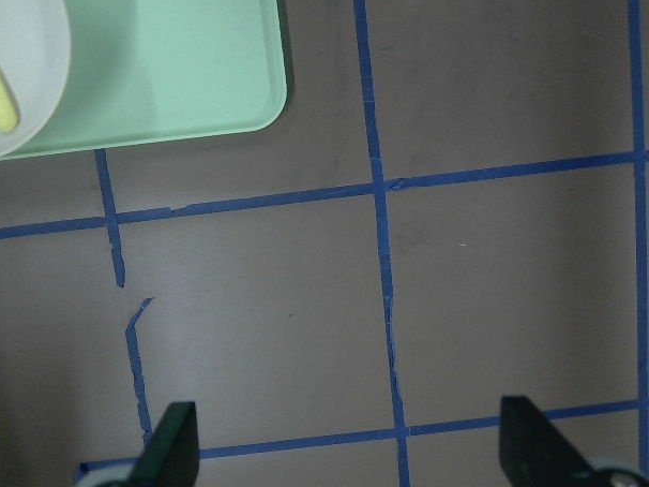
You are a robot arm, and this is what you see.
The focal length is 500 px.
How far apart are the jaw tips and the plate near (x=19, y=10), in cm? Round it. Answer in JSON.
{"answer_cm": 44}

